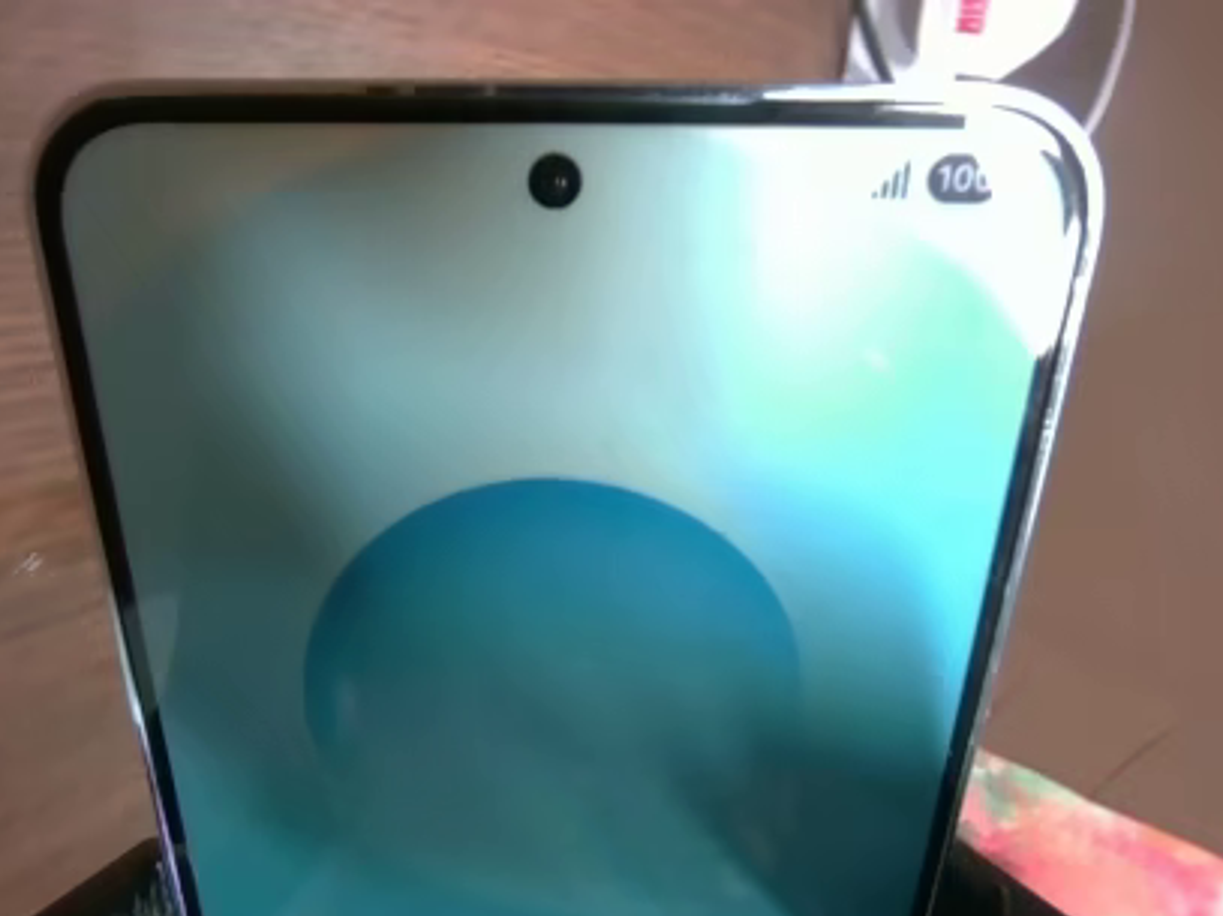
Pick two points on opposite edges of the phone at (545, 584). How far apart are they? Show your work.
Actual size: about 6.5 cm
Endpoints: (112, 584), (1011, 584)
Size in the image = 1011 - 112 = 899 px
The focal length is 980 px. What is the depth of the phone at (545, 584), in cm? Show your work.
Depth = focal length * actual size / size in the image = 980 * 6.5 / 899 = 7.1 cm
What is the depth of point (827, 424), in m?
0.066
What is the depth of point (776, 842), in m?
0.080
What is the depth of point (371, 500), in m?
0.068
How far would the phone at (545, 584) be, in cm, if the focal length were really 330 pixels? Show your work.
Depth = focal length * actual size / size in the image = 330 * 6.5 / 899 = 2.4 cm
